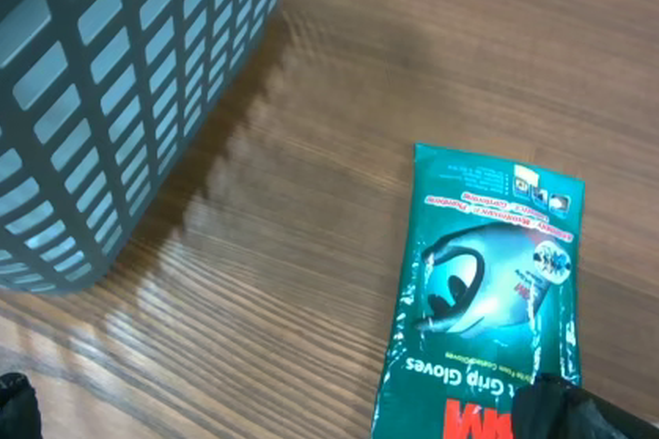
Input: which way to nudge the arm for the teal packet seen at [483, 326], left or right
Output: right
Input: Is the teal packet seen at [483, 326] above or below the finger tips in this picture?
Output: above
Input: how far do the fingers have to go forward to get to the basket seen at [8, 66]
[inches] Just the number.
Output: 3.8
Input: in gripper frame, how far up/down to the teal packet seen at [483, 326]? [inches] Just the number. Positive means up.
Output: -5.9
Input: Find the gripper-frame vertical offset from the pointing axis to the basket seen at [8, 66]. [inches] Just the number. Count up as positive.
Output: 1.8
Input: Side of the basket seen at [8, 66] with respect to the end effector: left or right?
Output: left
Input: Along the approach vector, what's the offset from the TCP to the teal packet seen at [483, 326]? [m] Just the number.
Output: 0.215
